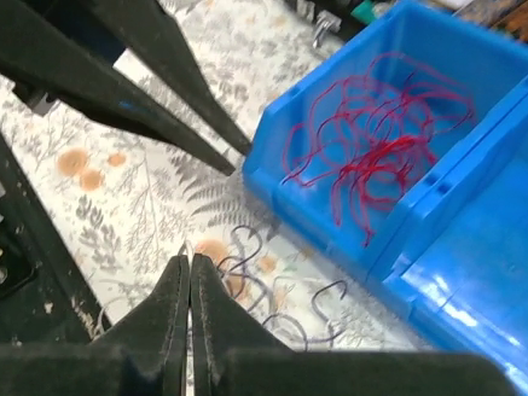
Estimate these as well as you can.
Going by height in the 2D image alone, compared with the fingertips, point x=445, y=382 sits lower.
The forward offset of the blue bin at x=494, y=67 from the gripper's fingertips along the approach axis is 296 mm.
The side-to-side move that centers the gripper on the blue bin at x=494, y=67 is 275 mm right.
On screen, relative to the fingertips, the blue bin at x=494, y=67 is higher.
